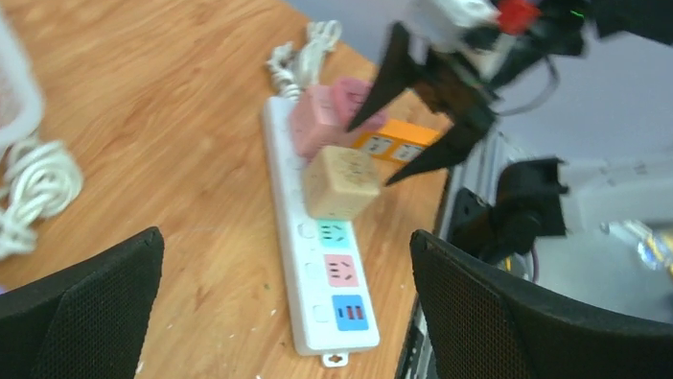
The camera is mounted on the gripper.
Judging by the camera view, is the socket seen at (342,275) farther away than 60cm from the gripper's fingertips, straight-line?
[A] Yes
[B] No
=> B
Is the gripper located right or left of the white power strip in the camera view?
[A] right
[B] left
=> B
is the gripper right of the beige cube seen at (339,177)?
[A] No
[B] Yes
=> A
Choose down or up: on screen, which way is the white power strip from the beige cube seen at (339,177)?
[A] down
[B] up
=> A
